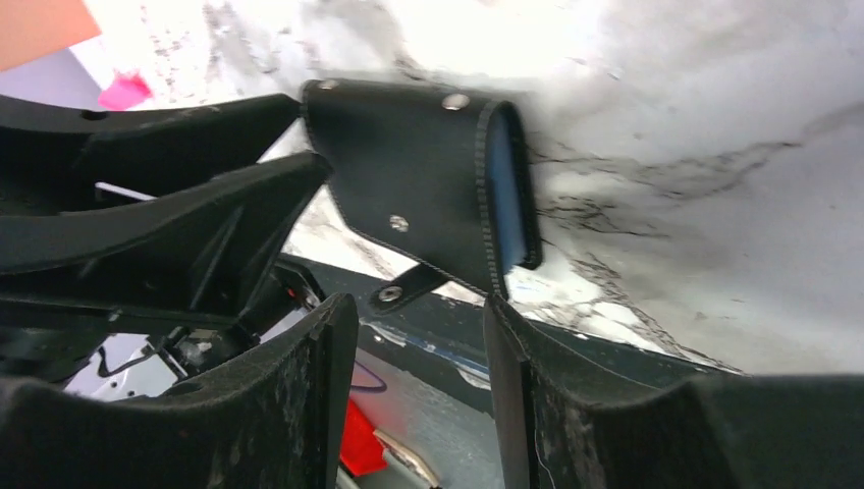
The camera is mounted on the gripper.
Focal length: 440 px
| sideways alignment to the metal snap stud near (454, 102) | 1.2 centimeters right |
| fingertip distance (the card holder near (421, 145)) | 5.4 centimeters |
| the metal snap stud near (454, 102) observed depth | 13.6 centimeters |
